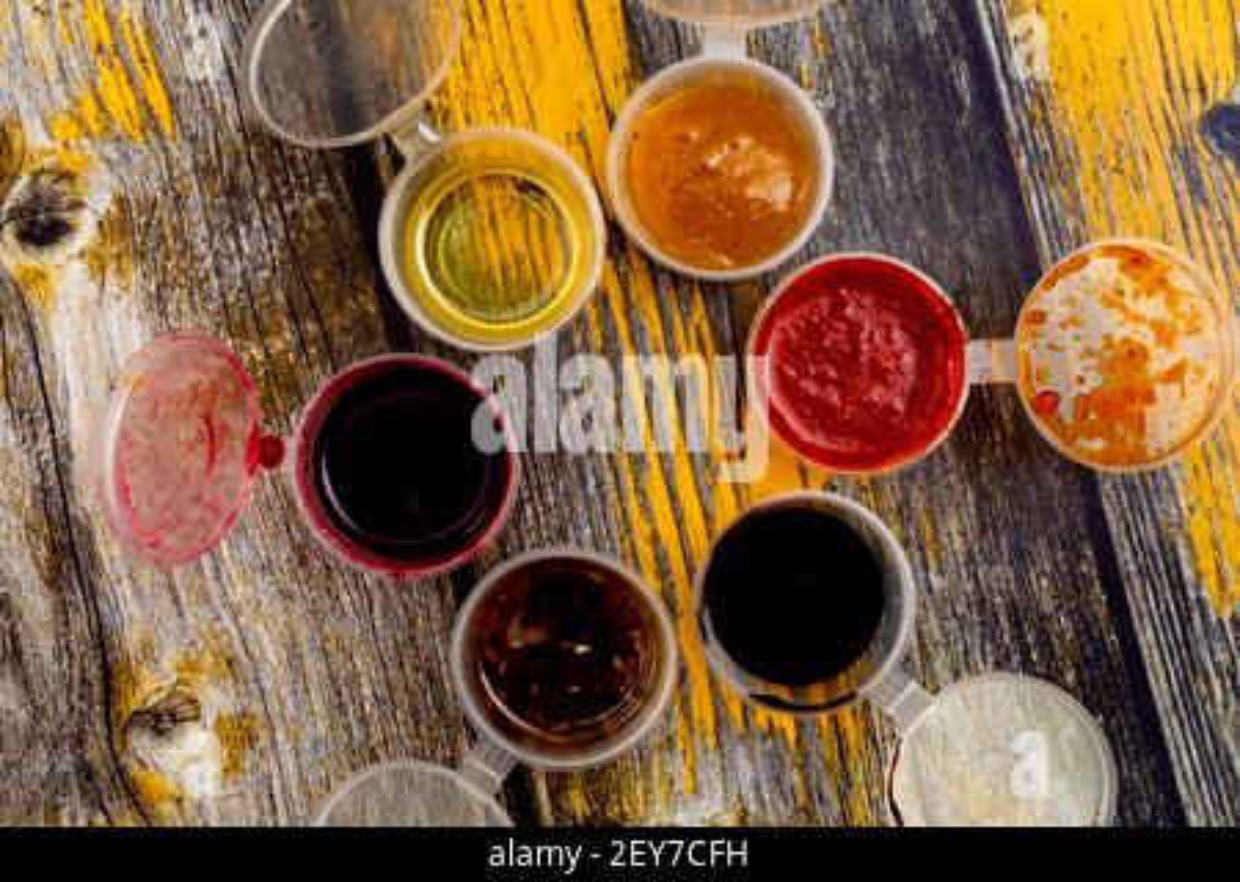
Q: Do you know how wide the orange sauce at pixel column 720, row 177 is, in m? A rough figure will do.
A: 0.05m
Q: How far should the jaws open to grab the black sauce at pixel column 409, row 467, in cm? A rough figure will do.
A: 5cm
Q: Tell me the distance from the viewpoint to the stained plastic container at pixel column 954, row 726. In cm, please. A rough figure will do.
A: 58cm
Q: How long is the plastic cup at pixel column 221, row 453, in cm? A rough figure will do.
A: 11cm
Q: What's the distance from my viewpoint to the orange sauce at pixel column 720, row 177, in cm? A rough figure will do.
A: 58cm
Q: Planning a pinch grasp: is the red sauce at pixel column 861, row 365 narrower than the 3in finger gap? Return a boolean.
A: true
